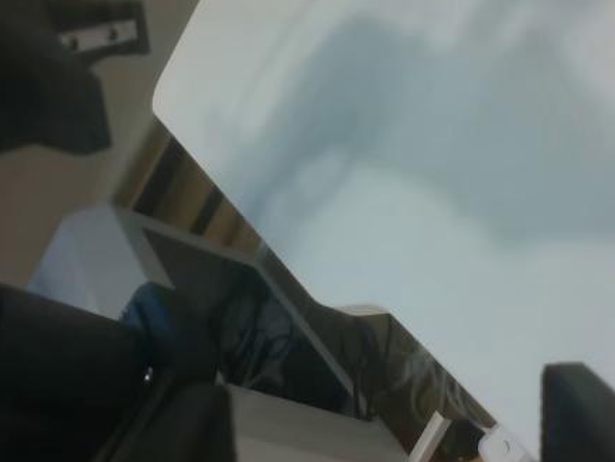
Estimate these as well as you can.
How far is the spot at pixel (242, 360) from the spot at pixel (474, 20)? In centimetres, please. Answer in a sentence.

They're about 142 cm apart.

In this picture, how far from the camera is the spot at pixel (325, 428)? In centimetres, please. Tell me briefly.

Roughly 142 cm.

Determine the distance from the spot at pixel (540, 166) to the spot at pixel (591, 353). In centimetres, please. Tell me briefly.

Somewhere around 9 cm.

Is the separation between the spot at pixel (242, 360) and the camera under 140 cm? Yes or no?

No

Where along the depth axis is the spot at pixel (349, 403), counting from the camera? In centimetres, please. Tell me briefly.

Approximately 157 cm.

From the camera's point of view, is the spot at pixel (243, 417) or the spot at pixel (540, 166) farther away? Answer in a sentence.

The spot at pixel (243, 417) is farther.

